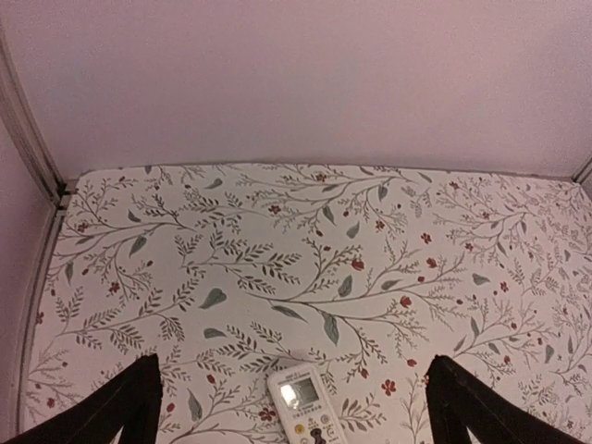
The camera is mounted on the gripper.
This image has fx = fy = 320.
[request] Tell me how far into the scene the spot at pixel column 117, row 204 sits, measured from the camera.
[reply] 382 millimeters
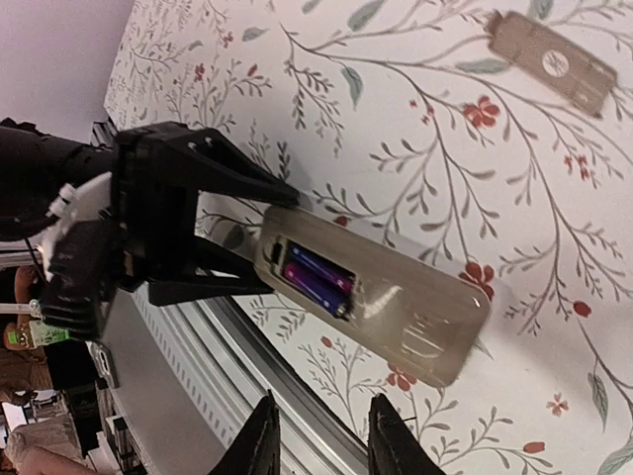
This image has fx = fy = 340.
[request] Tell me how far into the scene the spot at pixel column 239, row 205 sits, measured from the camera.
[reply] 235 millimeters
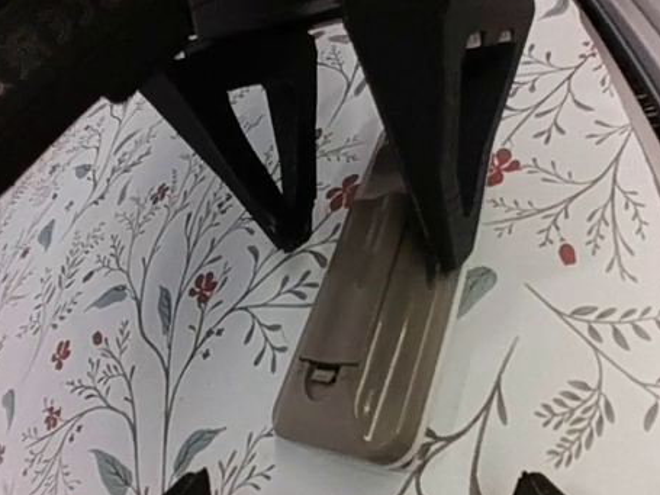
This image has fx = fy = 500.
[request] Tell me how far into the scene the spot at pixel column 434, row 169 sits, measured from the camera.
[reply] 111 millimeters
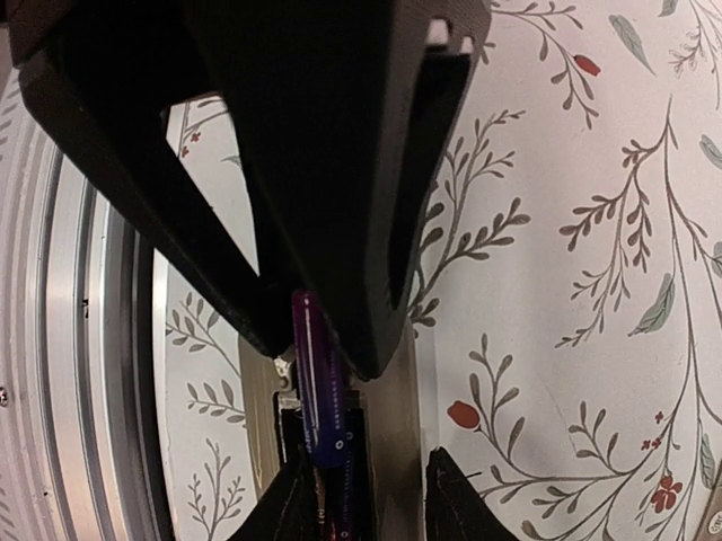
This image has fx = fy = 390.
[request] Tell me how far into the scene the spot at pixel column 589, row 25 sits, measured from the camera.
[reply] 116 millimeters
